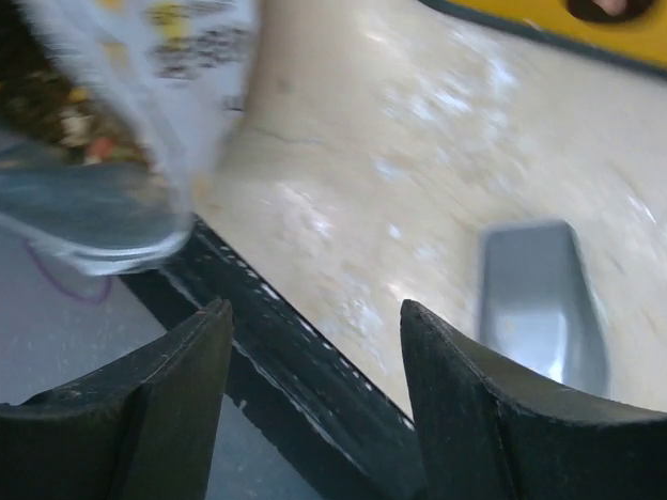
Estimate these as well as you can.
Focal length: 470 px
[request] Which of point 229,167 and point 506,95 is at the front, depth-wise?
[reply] point 506,95
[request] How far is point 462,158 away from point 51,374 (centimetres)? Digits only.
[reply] 49.7
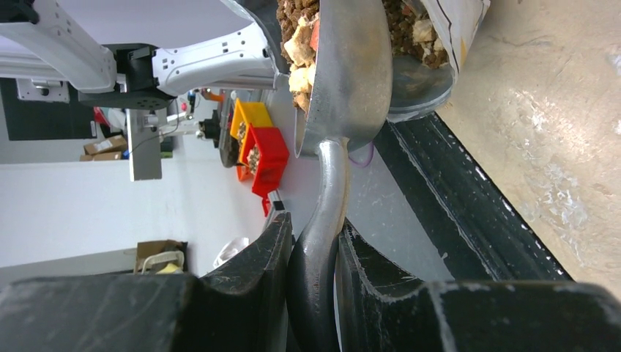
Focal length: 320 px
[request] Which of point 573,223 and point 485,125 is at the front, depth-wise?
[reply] point 573,223
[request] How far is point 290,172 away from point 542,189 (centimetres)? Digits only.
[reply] 58.2
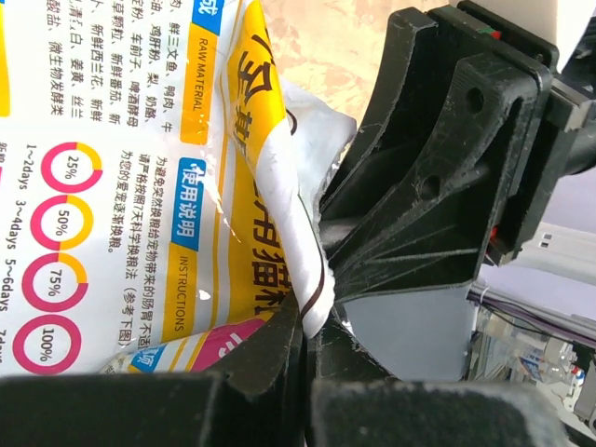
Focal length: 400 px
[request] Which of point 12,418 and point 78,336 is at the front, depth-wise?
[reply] point 12,418
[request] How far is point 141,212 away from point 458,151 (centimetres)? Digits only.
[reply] 12.0
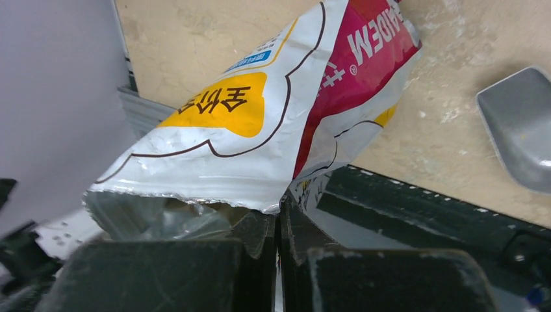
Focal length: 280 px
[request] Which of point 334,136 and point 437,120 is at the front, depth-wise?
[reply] point 334,136
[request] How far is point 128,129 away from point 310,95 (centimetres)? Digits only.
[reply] 71.0
